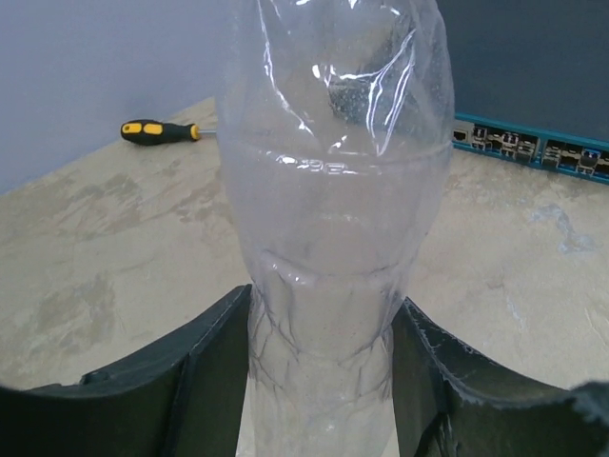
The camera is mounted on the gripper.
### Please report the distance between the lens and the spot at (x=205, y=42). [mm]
~543 mm

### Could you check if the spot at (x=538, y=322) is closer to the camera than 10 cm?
nope

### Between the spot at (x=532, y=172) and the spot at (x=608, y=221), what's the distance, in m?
~0.078 m

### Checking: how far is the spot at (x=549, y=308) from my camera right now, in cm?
~28.6 cm

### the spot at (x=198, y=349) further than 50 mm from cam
yep

